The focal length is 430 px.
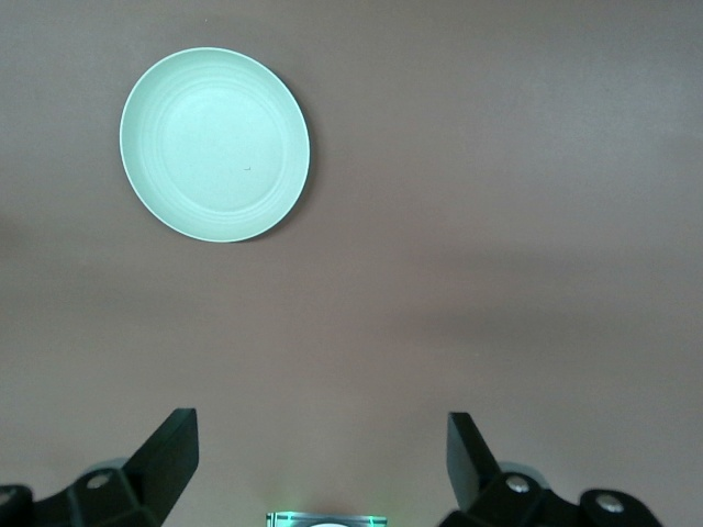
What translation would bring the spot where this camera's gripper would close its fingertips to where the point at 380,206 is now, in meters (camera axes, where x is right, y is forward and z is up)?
(0.044, 0.380, 0.134)

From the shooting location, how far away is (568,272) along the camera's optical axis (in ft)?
1.82

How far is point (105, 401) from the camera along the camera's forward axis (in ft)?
2.00

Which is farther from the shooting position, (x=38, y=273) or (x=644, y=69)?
(x=38, y=273)

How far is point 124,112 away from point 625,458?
0.82 metres

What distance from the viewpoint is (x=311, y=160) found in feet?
1.74

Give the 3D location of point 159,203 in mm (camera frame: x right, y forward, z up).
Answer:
(-246, 535, 78)

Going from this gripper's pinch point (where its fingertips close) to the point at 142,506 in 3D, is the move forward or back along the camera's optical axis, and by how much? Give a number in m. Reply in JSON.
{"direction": "back", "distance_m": 0.056}

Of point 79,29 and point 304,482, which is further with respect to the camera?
point 304,482

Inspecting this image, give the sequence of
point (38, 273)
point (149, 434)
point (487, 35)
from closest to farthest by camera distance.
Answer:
point (487, 35) < point (38, 273) < point (149, 434)

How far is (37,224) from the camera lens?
1.810ft

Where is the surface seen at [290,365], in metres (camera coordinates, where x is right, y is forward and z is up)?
(-0.089, 0.592, -0.139)

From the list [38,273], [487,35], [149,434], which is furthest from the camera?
[149,434]

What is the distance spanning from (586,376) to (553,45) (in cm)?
43.2

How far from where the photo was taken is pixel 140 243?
0.56 meters

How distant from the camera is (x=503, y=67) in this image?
1.654ft

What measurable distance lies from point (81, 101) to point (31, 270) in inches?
9.31

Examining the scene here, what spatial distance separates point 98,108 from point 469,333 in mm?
555

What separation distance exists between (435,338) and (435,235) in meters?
0.14

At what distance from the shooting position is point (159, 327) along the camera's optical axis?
1.917 ft

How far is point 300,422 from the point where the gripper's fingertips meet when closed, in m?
0.48

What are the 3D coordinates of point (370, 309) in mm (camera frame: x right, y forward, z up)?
(22, 572, -59)

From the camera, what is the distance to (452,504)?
0.64 m

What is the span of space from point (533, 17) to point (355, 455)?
61.9 centimetres

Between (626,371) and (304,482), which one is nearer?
(626,371)

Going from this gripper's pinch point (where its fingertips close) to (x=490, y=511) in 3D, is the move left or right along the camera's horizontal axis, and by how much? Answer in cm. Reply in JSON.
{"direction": "right", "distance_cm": 4.1}

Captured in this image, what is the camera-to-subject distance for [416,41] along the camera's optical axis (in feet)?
1.64
